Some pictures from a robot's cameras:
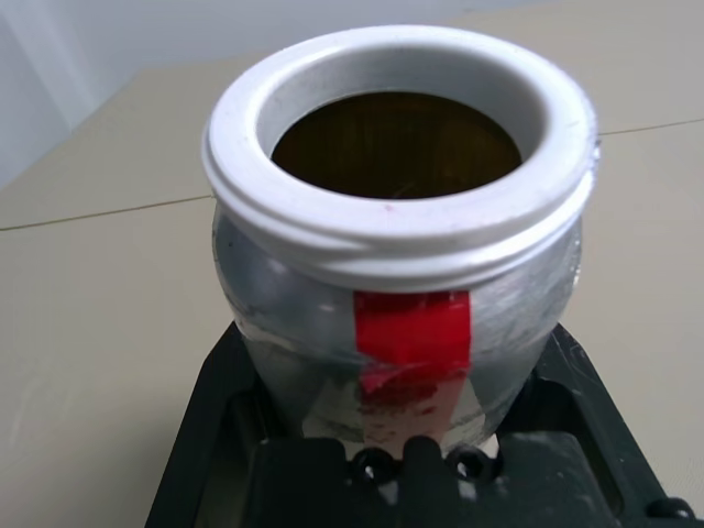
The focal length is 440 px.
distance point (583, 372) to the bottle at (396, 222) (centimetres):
5.3
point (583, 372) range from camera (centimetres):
8.0
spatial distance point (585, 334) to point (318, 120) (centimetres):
19.2
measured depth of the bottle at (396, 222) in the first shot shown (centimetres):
5.2
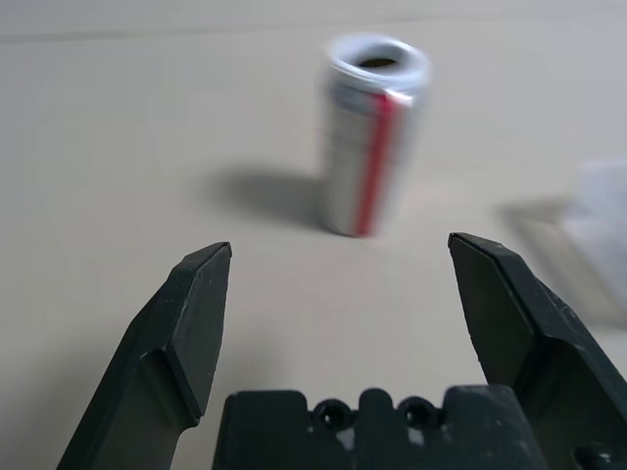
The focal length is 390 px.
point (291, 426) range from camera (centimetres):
6.0
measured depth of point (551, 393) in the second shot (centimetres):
7.6
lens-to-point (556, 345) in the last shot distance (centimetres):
7.3
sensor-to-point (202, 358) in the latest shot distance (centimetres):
9.2
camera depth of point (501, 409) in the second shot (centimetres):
6.0
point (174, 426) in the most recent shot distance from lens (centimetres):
8.4
